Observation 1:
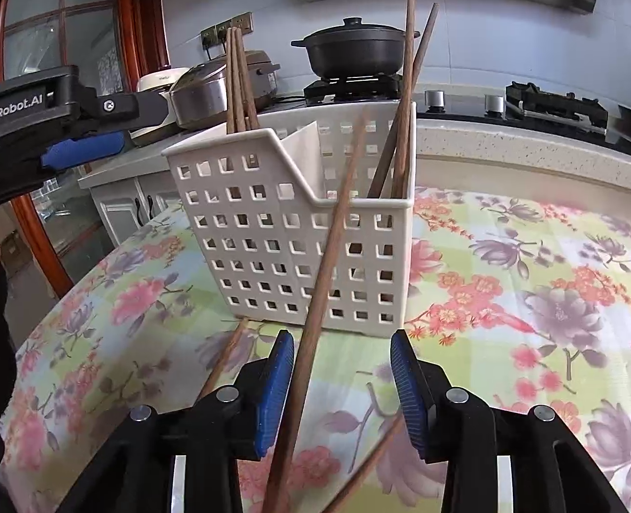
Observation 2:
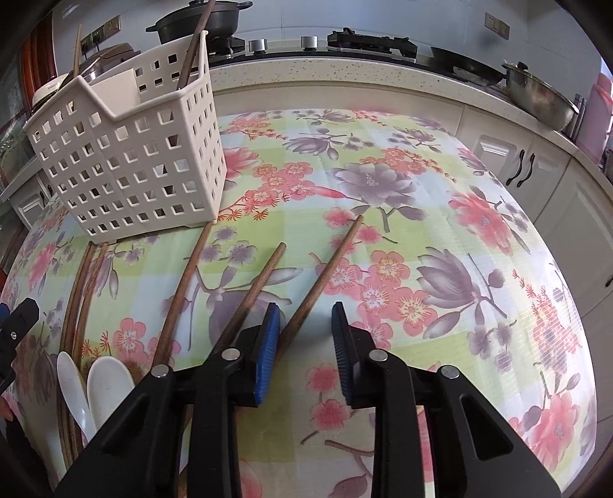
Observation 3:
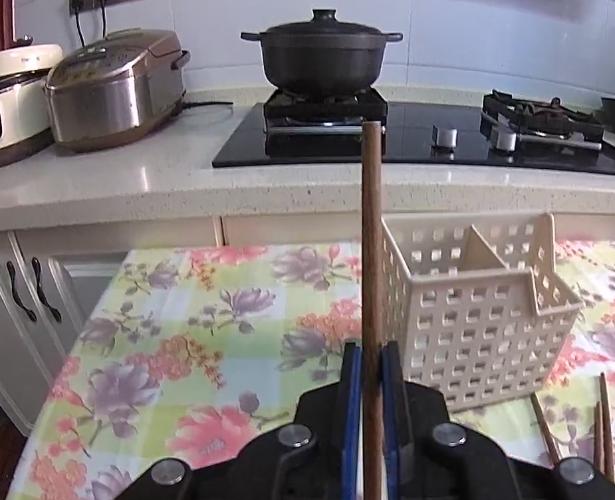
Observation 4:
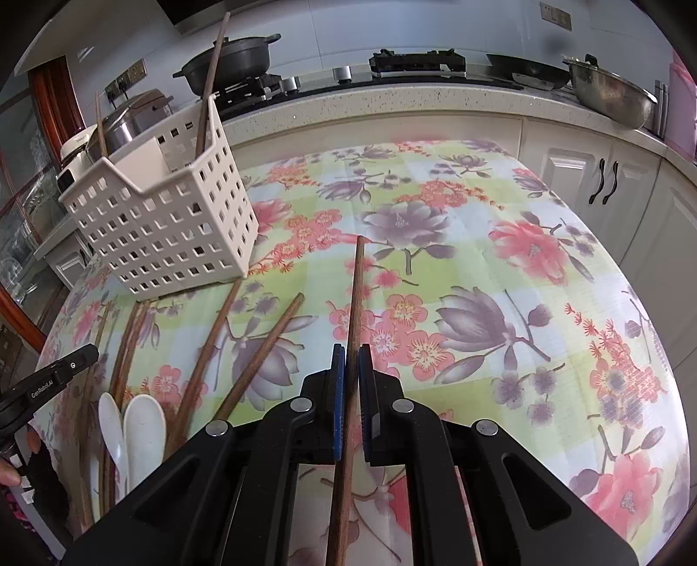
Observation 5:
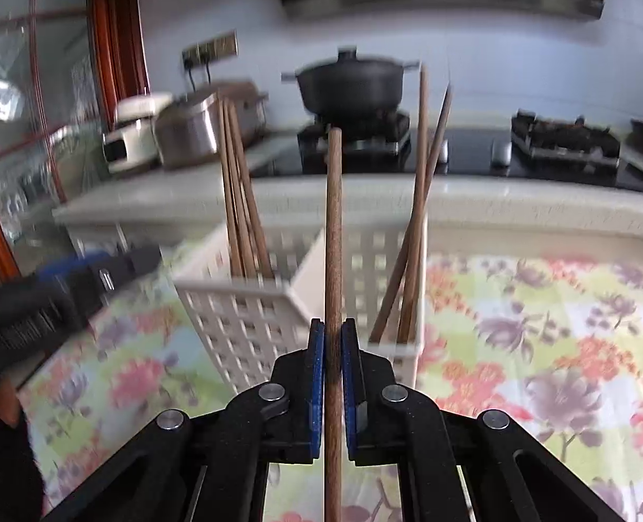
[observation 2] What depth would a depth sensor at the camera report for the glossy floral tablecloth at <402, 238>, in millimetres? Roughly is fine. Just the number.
170

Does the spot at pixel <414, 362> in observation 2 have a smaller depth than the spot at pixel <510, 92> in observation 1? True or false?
True.

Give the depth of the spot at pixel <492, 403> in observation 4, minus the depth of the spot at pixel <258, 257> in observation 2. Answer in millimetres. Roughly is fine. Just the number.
-37

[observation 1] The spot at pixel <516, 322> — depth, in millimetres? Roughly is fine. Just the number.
187

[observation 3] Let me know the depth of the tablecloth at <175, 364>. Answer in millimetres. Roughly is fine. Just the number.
379

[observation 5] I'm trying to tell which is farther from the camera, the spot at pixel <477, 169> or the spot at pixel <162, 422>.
spot at pixel <477, 169>

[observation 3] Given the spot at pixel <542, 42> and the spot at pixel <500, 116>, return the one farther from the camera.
spot at pixel <542, 42>

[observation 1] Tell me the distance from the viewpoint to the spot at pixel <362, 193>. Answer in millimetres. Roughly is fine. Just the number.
222

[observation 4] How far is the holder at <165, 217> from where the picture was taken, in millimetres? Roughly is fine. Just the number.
159

